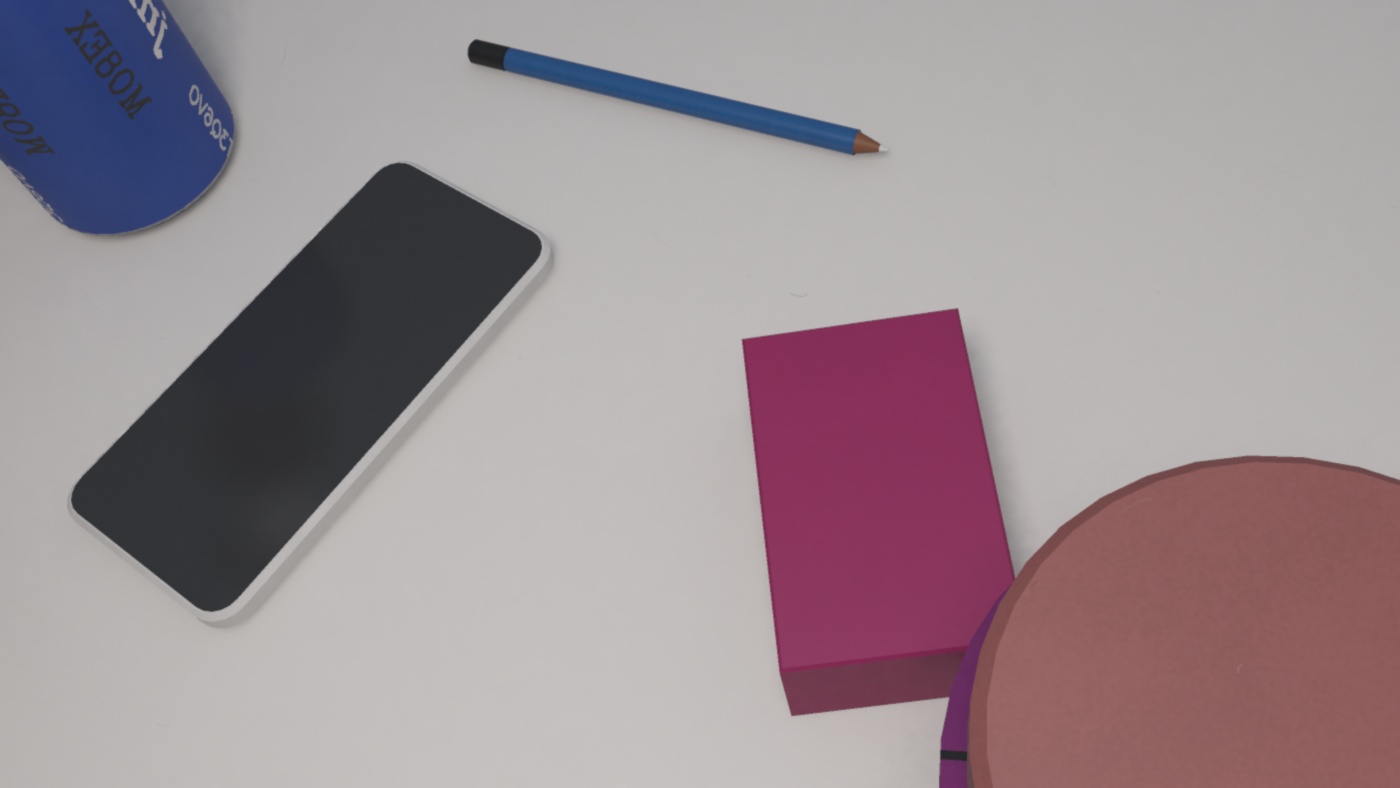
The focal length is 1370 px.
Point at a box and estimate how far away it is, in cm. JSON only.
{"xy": [874, 508], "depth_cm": 31.4}
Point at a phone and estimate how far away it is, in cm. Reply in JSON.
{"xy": [309, 391], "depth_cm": 38.3}
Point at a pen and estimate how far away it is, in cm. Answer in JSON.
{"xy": [674, 98], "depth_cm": 42.0}
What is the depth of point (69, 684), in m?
0.357
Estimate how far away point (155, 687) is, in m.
0.353
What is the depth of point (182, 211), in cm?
43.3
